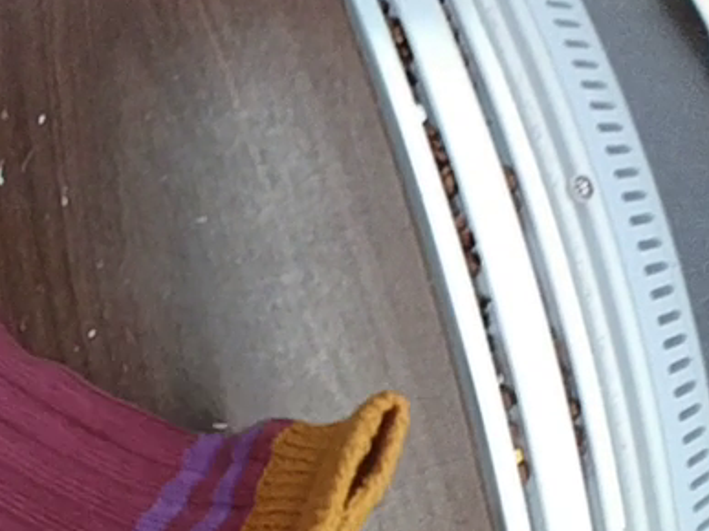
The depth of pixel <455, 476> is 20.3 centimeters.
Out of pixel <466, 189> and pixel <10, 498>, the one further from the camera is pixel <466, 189>.
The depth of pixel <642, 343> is 24.4 centimeters.
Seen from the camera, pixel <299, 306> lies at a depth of 19.7 centimeters.
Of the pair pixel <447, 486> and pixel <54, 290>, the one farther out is pixel <447, 486>.
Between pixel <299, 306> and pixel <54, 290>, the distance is 7.8 centimeters.
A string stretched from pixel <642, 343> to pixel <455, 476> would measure 10.5 centimeters.
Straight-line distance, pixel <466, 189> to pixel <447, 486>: 10.9 centimeters.
